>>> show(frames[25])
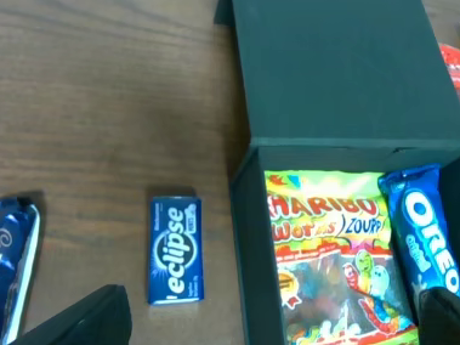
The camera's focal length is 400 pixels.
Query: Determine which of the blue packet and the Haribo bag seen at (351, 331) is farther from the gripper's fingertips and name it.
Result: The blue packet.
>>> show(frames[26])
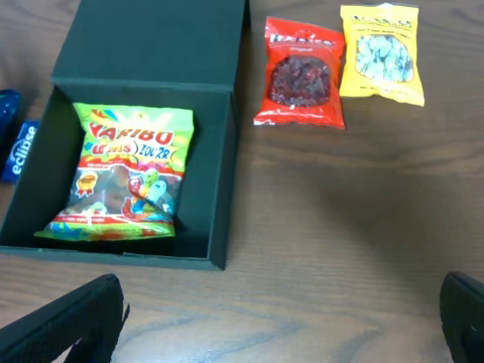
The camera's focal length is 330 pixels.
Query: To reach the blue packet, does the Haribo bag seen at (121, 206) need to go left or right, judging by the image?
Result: Left.
